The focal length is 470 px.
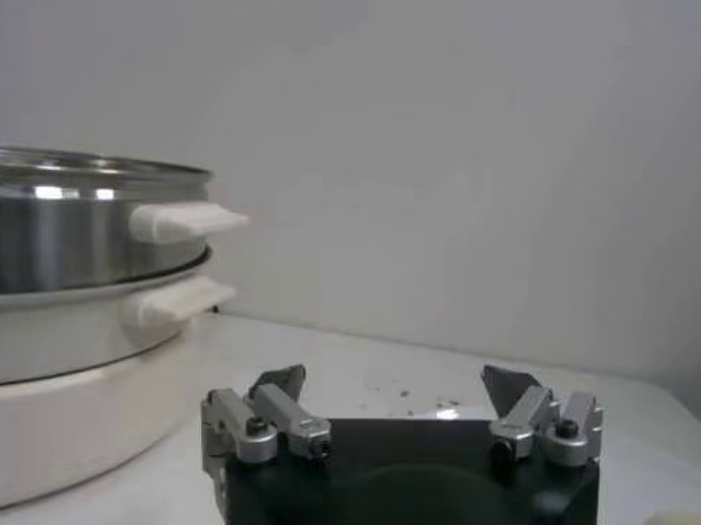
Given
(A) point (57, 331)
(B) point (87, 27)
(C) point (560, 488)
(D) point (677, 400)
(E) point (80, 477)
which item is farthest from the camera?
(B) point (87, 27)

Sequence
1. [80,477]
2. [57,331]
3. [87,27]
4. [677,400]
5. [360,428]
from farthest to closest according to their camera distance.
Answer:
[87,27] > [677,400] > [80,477] > [57,331] > [360,428]

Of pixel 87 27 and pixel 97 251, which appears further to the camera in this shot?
pixel 87 27

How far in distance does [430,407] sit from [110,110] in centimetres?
60.9

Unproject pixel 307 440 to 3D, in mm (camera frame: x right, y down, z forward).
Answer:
(-13, 54, 143)

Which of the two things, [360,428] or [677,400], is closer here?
[360,428]

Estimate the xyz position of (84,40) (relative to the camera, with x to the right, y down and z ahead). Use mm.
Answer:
(-380, -318, 686)

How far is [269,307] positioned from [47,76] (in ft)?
1.551

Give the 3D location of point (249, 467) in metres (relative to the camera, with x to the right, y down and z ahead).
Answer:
(-0.031, 0.062, 0.143)

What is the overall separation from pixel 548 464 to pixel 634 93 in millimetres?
535

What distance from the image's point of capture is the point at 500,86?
56.1 cm

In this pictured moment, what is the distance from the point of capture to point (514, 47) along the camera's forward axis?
0.549 metres

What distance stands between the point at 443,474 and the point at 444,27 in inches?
22.11

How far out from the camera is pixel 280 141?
0.650 metres

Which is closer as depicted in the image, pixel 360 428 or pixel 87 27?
pixel 360 428

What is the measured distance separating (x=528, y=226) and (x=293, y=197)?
1.042ft

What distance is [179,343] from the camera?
1.285 ft

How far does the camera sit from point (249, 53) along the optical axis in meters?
0.639

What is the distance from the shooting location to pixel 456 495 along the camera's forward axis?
127 millimetres

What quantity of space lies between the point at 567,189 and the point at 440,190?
15.6 cm

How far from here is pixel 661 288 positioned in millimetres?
559

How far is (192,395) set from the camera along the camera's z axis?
433 millimetres

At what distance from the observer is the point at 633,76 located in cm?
52.2
